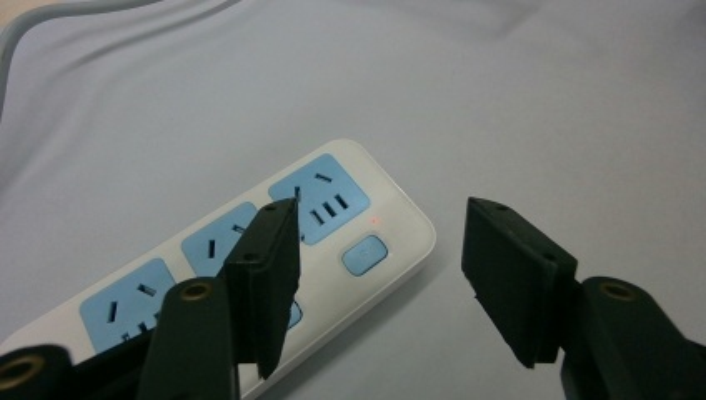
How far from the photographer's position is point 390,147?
0.210m

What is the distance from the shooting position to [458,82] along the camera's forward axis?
0.769 ft

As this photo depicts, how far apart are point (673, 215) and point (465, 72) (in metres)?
0.143

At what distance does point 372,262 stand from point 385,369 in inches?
1.96

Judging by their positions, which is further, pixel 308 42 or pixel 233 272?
pixel 308 42

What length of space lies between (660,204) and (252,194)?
0.215 meters

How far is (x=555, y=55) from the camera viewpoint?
0.247m

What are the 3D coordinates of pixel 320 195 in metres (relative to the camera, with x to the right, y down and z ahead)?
(-0.014, -0.002, 0.160)

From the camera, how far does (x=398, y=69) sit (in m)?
0.239

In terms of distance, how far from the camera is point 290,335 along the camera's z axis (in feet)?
0.441

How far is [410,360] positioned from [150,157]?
0.176 m

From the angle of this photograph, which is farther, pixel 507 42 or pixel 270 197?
pixel 507 42

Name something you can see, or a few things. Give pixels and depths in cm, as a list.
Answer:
- power strip (333, 242): 15.0 cm

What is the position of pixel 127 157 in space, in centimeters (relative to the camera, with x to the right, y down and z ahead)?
(-12.9, -2.4, 20.5)

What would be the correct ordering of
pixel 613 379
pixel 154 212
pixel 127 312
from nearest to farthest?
pixel 613 379 < pixel 127 312 < pixel 154 212

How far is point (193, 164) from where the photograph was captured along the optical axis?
0.203 metres

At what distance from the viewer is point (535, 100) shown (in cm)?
22.8

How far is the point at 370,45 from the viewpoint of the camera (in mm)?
249
